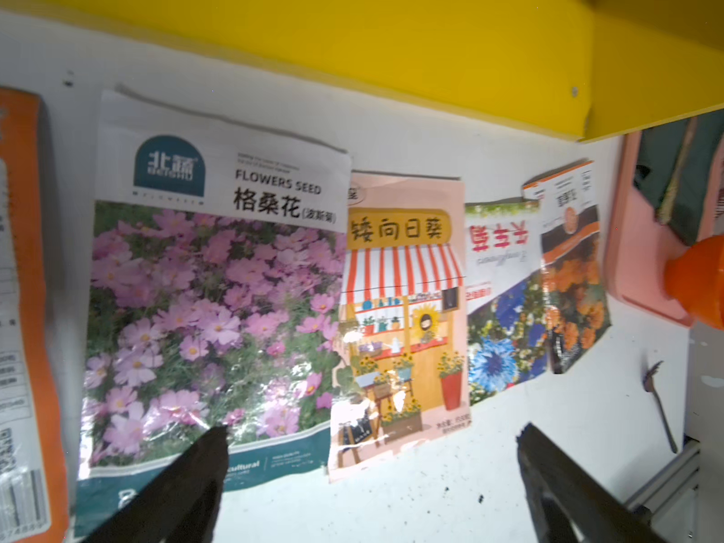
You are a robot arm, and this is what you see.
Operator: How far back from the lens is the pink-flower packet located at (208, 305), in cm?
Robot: Close to 14.7 centimeters.
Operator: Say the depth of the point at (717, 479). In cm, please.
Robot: It's 49.9 centimeters away.
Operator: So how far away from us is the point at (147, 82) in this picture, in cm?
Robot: Maybe 13.5 centimeters.
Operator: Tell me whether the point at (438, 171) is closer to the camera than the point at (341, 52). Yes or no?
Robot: No
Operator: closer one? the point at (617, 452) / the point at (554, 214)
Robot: The point at (554, 214) sits closer.
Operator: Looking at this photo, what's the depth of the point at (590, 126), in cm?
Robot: About 27.9 centimeters from the camera.
